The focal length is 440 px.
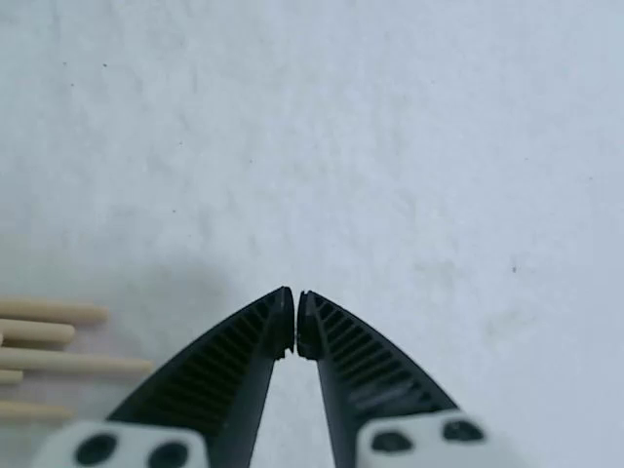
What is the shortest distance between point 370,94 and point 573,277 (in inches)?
5.01

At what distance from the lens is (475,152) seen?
0.666 feet

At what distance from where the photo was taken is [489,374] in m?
0.182

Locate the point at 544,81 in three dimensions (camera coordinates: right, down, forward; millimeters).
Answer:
(115, -79, 227)

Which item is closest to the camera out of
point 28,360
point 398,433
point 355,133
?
point 398,433

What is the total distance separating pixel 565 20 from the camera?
9.59 inches

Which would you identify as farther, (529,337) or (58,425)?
(529,337)

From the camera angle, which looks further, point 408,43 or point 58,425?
point 408,43

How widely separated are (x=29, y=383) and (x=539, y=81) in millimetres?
252

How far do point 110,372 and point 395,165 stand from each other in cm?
13.1

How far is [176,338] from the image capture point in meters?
0.144

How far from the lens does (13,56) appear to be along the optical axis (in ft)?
0.479

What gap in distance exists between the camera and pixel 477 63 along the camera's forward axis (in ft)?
0.704

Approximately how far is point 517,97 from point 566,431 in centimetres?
15.5

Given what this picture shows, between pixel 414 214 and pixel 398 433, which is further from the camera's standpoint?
pixel 414 214

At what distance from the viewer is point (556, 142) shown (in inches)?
8.69

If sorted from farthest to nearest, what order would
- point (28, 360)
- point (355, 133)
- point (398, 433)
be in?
point (355, 133) → point (28, 360) → point (398, 433)

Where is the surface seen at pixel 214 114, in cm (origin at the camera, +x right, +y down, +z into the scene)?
(-4.0, -4.5, 16.5)

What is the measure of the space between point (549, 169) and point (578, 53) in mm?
78

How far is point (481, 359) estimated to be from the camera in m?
0.182

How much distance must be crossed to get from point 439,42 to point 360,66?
47mm

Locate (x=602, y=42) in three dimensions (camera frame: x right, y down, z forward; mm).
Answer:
(161, -110, 250)

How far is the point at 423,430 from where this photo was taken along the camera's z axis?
7.3cm
